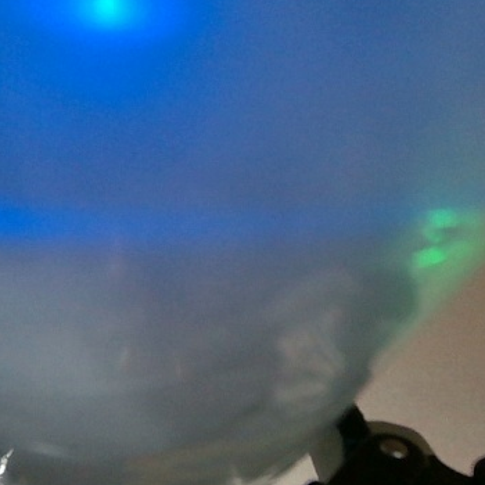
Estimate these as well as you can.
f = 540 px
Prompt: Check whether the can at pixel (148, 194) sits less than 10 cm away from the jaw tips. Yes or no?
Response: Yes

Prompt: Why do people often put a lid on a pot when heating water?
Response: A lid keeps the heat in, so the water boils faster.

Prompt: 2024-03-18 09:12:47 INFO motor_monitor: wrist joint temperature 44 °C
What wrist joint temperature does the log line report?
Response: 44 °C

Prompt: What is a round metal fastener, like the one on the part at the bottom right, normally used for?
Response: Holding parts together

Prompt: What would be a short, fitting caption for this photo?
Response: Blurry close-up of a translucent surface

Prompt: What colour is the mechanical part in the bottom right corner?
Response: Black

